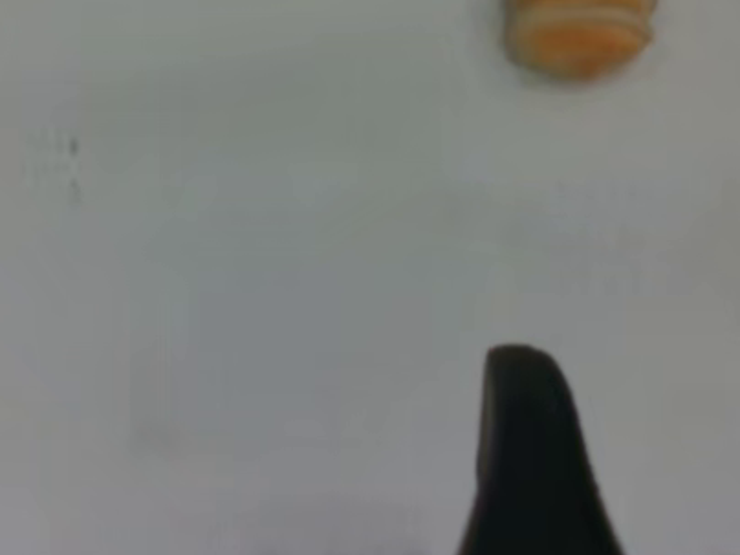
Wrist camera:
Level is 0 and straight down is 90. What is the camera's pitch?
about 75 deg
